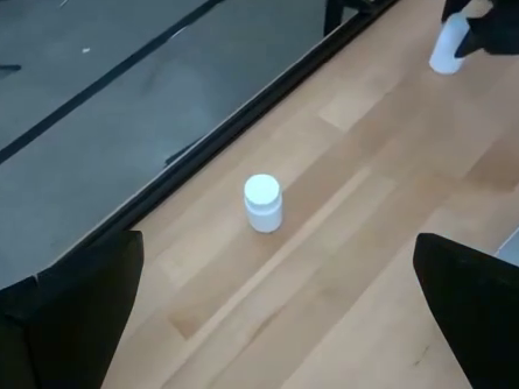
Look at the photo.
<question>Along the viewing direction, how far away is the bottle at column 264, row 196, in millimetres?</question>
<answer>385</answer>
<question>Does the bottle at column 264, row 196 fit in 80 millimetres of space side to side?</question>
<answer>Yes</answer>
